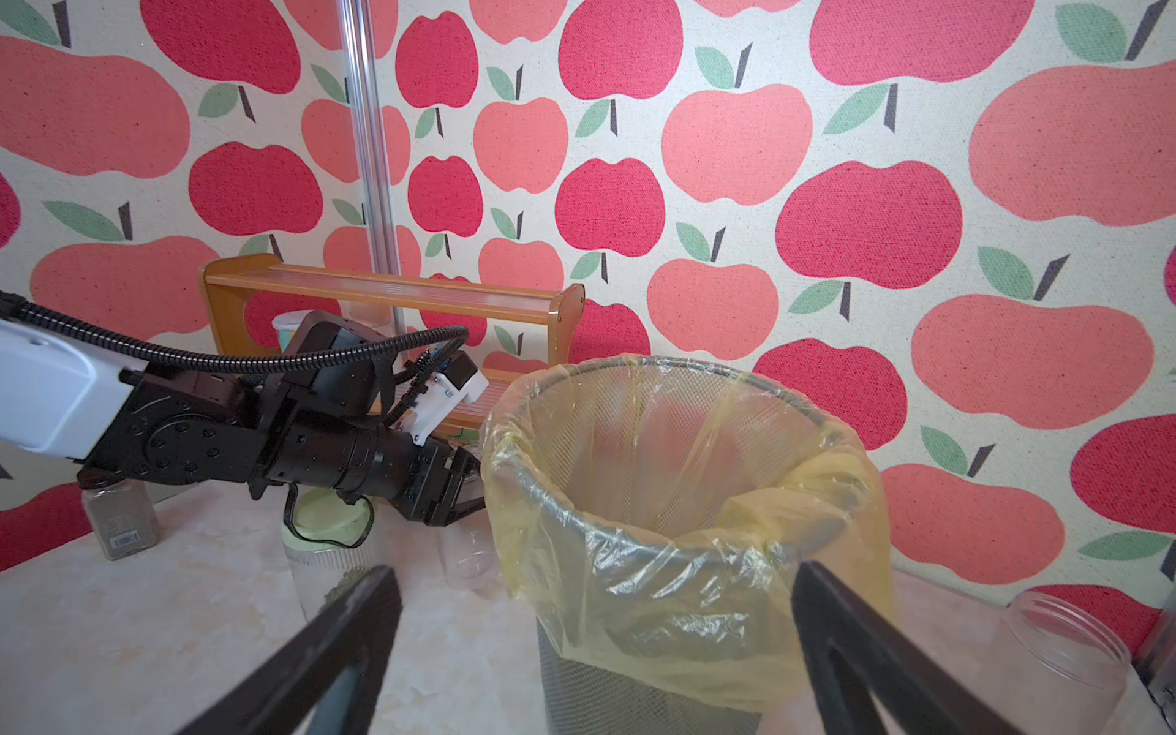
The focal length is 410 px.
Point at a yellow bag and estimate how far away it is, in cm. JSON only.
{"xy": [669, 496], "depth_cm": 41.8}
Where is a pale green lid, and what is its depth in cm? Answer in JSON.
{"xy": [327, 529], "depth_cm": 37.2}
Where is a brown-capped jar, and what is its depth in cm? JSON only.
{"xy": [121, 522], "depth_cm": 48.8}
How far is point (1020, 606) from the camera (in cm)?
28.3
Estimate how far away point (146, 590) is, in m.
0.464
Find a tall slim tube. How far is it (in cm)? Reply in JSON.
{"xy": [1062, 650], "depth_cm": 25.8}
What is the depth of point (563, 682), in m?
0.291
